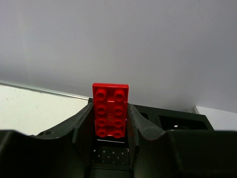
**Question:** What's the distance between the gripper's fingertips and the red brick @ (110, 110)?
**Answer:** Looks like 0.015 m.

